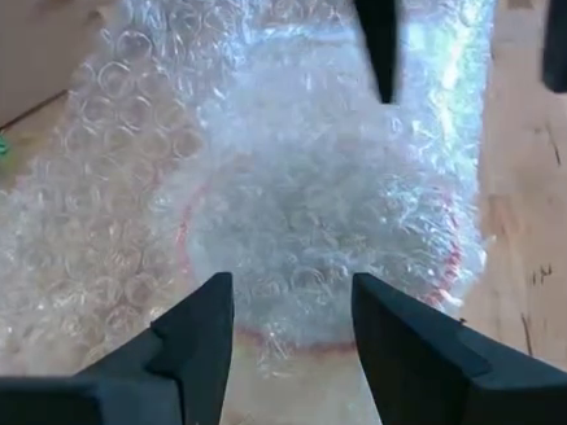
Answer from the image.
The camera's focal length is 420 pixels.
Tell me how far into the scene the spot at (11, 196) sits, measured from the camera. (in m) 0.30
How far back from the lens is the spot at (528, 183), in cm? 28
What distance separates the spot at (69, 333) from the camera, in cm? 23
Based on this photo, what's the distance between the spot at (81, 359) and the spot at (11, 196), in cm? 16
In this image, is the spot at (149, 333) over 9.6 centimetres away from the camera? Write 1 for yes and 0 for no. 0
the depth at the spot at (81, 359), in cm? 22
